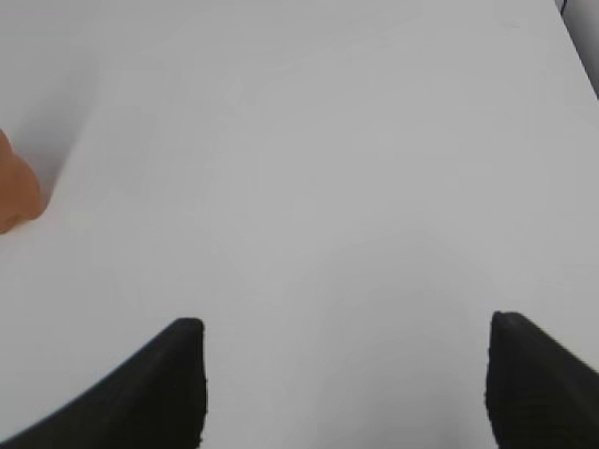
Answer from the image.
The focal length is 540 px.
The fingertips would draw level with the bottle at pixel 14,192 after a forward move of 0.31 meters.
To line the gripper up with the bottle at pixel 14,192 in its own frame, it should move 0.25 meters left and 0.06 meters down.
